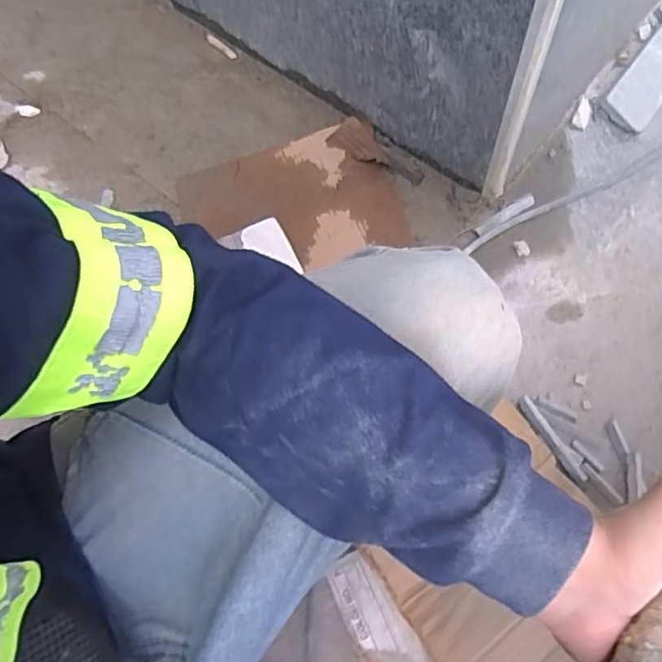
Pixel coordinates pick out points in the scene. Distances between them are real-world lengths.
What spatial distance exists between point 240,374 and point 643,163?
722 mm

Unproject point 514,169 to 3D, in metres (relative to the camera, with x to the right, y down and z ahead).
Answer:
(0.244, -0.215, 0.737)

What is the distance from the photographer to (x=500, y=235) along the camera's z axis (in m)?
0.723

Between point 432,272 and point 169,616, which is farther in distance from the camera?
point 169,616

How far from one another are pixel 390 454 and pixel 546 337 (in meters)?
0.468

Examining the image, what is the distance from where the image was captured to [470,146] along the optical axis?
26.50 inches

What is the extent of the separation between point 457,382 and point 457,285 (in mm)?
54

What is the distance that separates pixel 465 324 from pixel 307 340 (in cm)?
9.0

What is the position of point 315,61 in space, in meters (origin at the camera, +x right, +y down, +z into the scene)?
(-0.020, -0.366, 0.769)

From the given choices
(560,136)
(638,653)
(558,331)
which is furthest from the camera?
(560,136)

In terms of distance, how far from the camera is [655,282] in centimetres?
69.1

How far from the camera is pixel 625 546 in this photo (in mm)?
256

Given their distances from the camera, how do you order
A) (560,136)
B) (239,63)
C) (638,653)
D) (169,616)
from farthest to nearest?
(239,63) → (560,136) → (169,616) → (638,653)

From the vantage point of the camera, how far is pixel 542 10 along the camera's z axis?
0.469m

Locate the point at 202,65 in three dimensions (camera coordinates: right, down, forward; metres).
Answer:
(-0.186, -0.393, 0.858)

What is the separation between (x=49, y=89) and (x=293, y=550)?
0.800m

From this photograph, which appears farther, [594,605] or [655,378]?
[655,378]

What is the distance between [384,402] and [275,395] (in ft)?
0.163

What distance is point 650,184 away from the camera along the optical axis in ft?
2.447

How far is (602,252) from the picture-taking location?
0.710 meters

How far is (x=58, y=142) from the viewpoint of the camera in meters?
0.832

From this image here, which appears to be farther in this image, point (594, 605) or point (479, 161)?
point (479, 161)

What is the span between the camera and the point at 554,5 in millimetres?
460
